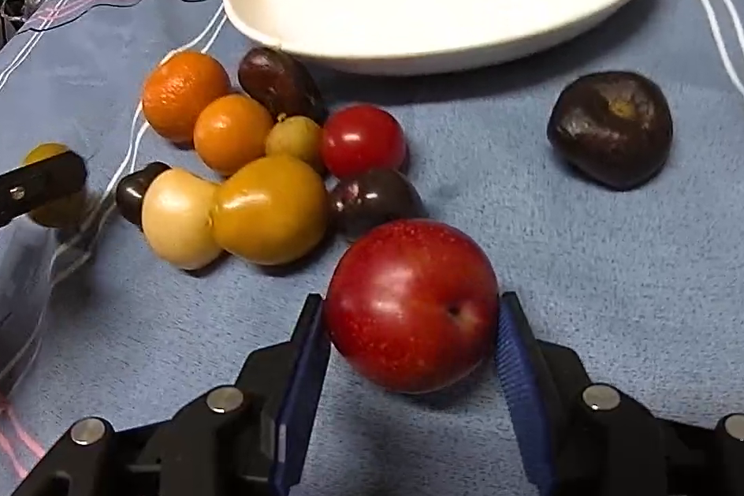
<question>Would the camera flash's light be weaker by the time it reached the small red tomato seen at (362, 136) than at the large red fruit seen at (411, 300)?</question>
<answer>yes</answer>
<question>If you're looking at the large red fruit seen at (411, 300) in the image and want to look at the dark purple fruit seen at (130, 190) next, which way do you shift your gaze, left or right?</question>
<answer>left</answer>
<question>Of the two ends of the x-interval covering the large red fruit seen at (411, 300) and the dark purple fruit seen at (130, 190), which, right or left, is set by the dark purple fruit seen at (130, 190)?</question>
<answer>left</answer>
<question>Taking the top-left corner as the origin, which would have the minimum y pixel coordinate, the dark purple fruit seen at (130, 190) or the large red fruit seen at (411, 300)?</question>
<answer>the dark purple fruit</answer>
